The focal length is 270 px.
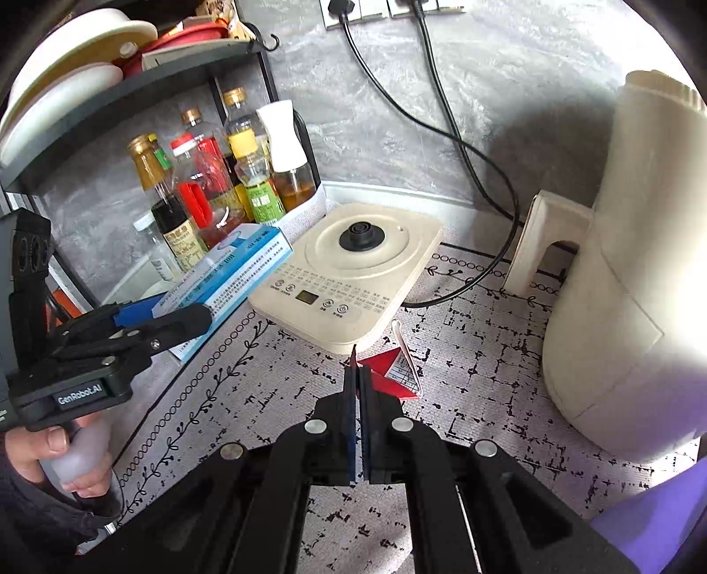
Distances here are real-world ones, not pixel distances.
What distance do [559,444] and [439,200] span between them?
0.315 m

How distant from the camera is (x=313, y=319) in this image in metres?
0.259

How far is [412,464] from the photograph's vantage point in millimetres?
63

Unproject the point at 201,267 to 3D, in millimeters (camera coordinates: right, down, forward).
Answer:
(-108, -25, 172)

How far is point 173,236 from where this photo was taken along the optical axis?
1.067 ft

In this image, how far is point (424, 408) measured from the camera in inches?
8.27

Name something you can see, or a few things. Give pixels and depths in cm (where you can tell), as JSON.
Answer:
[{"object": "cream appliance", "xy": [628, 265]}, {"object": "black shelf", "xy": [133, 84]}, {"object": "grey patterned mat", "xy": [464, 398], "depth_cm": 20.8}]

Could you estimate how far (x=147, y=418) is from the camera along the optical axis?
0.233m

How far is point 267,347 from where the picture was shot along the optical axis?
28.1cm

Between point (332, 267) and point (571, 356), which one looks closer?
point (571, 356)

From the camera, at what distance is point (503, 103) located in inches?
7.78

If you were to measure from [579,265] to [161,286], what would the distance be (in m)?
0.539

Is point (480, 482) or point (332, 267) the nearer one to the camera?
point (480, 482)

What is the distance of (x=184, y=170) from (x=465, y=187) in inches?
14.07

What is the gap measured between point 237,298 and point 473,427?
0.200m

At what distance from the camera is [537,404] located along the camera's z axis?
18.5cm

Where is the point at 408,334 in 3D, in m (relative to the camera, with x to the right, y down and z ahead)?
(0.054, 0.031, 0.262)
